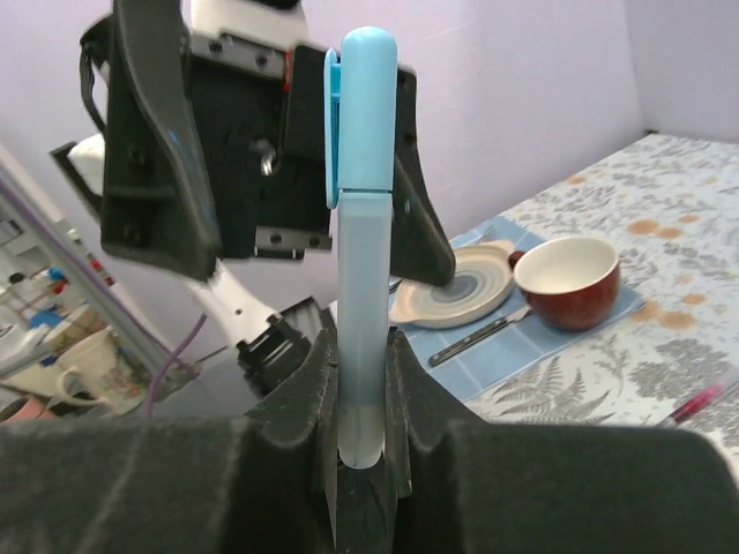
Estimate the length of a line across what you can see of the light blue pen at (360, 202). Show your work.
True size ≈ 11.6 cm
Opposite edges: (360, 28), (360, 468)
Size in pixels = 468 - 28 = 440 px
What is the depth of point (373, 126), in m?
0.111
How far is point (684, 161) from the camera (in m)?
0.735
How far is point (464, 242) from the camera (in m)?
0.803
